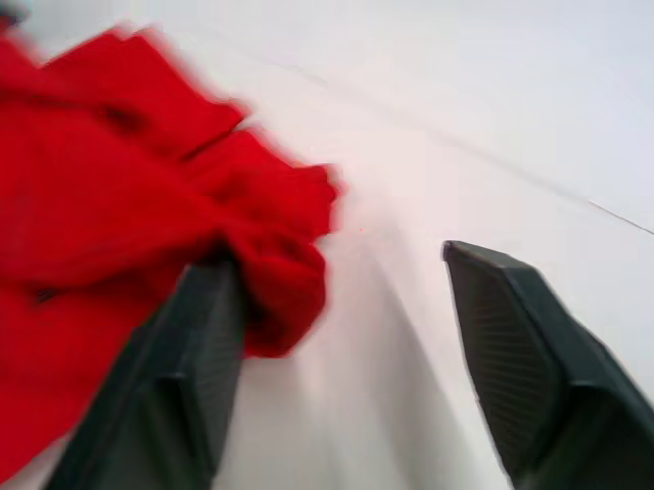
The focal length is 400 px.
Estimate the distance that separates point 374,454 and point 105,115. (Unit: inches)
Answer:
Just about 6.5 inches.
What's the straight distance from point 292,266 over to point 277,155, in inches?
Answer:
Approximately 3.5 inches.
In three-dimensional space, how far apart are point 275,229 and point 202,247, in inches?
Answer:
~0.7 inches
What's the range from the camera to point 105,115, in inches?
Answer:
Around 6.6 inches.
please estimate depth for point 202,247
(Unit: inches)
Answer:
The depth is 3.3 inches.
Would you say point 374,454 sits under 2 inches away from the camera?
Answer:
no
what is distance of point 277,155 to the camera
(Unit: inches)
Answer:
Estimated at 6.3 inches.
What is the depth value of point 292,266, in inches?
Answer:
Point 292,266 sits about 3.2 inches away.
